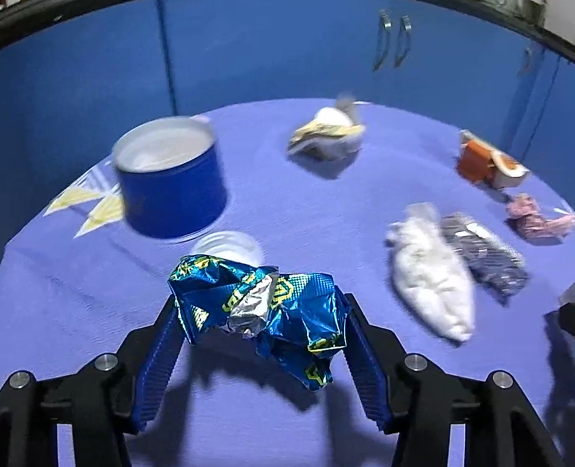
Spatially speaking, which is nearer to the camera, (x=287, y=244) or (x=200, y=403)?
(x=200, y=403)

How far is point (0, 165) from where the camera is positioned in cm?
25.3

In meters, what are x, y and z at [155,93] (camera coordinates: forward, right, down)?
(0.325, -0.156, -0.169)

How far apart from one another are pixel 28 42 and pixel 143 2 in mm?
135

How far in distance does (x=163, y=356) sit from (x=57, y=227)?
0.181m

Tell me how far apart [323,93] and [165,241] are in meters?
0.374

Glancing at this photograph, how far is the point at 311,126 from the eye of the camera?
0.273 meters

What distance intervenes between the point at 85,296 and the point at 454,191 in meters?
0.300

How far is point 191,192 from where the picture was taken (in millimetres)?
181

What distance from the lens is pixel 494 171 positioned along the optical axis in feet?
0.784

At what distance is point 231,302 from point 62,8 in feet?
1.108

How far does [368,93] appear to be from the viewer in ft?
1.662

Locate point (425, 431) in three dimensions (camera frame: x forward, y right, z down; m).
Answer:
(0.052, 0.030, 0.042)

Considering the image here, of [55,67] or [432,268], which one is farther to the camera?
[55,67]

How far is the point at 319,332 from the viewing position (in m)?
0.096

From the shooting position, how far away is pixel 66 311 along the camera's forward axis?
0.149 metres

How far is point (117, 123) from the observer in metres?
0.321

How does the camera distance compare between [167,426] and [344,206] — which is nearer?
[167,426]

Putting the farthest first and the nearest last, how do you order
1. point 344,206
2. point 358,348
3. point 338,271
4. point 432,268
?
1. point 344,206
2. point 338,271
3. point 432,268
4. point 358,348

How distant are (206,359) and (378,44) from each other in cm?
51.8

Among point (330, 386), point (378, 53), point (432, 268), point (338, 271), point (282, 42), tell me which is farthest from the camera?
point (378, 53)

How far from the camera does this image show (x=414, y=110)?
0.611 metres

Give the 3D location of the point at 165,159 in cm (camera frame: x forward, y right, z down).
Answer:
(17.1, -7.1, -4.4)
